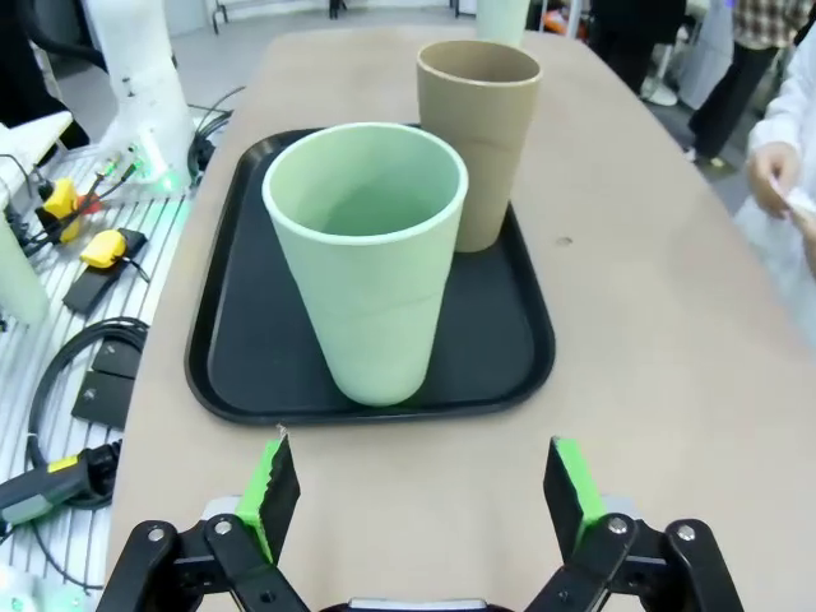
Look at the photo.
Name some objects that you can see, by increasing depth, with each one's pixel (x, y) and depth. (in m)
- light green cup: [365, 217]; 0.252 m
- brown cup: [478, 97]; 0.257 m
- black tray: [254, 356]; 0.319 m

